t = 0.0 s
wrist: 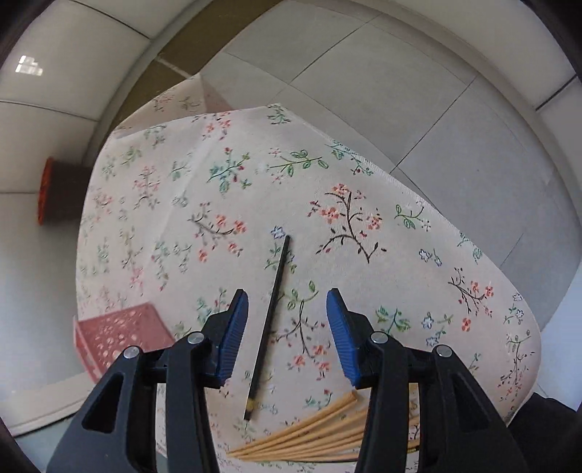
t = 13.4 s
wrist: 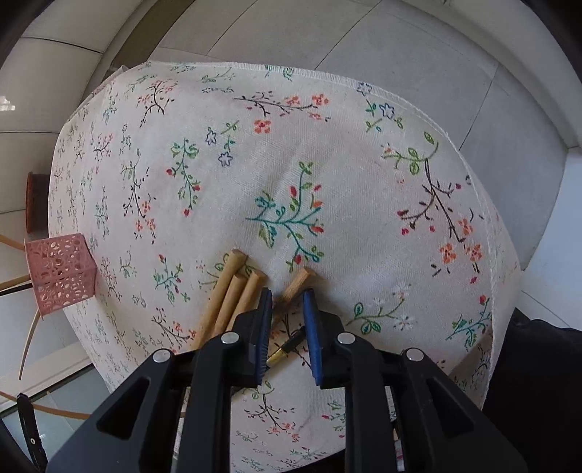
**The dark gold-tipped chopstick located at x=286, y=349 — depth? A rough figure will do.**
~13 centimeters

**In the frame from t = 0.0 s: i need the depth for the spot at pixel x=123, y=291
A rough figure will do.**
~25 centimeters

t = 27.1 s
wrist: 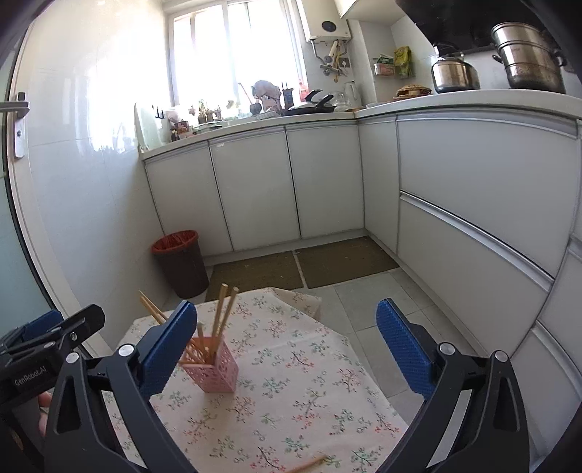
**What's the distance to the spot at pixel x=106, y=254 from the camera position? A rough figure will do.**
~66 centimeters

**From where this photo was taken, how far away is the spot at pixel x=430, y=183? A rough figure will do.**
~64 centimeters

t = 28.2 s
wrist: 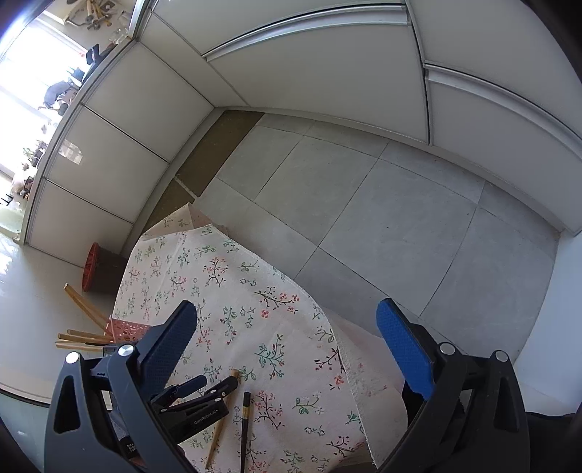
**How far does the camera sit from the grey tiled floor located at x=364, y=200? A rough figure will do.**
~54 centimeters

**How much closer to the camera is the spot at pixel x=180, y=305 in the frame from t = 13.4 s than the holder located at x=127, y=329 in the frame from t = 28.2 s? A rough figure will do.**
17 centimeters

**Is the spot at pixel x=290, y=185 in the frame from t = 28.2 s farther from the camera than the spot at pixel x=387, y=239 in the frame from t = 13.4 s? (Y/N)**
Y

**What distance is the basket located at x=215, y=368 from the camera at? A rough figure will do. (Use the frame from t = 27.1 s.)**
~31 centimeters

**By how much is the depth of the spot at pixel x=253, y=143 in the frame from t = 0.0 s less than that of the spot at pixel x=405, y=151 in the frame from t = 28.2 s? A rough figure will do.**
35 centimeters

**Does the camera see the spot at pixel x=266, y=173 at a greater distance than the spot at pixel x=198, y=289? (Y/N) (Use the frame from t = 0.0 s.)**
N

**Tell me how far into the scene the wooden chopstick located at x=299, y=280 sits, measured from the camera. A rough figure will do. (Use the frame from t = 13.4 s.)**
~12 centimeters

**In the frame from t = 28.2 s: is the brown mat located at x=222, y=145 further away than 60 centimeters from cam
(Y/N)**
Y

